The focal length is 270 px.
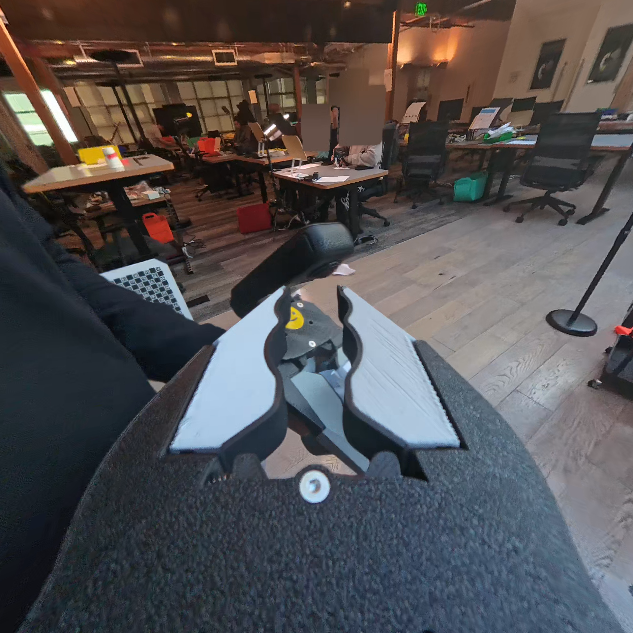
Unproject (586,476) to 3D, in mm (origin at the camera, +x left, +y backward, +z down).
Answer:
(-1027, -1010, 608)

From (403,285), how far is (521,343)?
2.928 feet

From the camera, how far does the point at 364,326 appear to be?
104 millimetres

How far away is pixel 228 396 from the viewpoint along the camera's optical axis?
74 mm

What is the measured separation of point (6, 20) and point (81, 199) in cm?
346.8

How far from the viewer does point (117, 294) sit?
0.282 metres

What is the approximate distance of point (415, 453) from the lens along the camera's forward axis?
6.2 cm

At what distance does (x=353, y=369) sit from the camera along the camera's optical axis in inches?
3.44

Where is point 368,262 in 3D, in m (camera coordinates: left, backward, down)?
(-0.497, -2.556, -0.516)

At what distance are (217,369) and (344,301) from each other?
0.212 ft

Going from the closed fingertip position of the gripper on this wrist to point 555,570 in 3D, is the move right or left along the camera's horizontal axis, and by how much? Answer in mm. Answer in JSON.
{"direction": "right", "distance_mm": 40}

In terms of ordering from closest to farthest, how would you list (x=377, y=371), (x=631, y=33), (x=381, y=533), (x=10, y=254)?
(x=381, y=533)
(x=377, y=371)
(x=10, y=254)
(x=631, y=33)

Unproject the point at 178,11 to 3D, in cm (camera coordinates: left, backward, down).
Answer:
(226.7, -435.4, -500.2)

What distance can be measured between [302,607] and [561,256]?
10.523ft

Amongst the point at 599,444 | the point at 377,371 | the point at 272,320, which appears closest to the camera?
the point at 377,371

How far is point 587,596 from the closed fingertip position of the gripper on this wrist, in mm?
132

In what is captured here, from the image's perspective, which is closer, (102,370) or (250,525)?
(250,525)

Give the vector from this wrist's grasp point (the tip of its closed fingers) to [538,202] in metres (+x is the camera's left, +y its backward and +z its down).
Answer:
(-2.541, -2.881, -1.284)

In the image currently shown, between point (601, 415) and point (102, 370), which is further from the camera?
point (601, 415)

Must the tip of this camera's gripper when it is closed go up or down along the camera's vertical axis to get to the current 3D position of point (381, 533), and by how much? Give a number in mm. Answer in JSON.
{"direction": "down", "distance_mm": 51}

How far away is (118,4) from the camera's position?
4005mm

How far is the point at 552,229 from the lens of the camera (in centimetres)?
278.4

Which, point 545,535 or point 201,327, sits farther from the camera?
point 201,327

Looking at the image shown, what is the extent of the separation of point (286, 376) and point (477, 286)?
7.541ft

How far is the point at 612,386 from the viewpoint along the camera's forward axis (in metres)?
1.295

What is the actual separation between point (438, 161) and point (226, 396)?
4.248m

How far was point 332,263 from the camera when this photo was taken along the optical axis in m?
0.175
